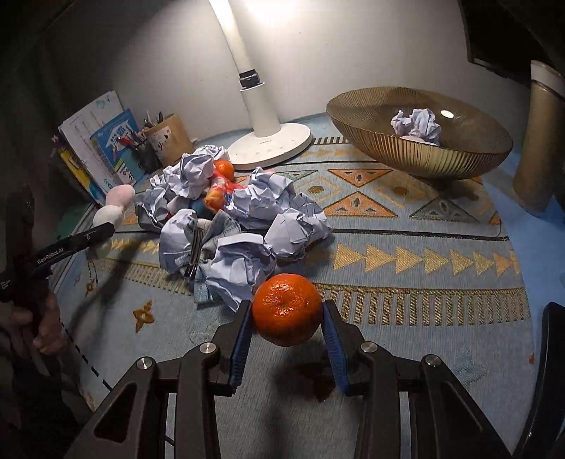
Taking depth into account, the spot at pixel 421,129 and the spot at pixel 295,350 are 0.320 m apart.
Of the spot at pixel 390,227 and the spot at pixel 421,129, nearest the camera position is the spot at pixel 390,227.
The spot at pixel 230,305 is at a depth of 0.168 m.
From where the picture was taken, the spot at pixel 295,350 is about 0.147 m away.
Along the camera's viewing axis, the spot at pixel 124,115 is 0.398 m out.
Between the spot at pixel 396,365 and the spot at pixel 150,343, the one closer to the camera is the spot at pixel 396,365.
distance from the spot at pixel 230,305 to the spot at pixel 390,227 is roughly 0.161 m
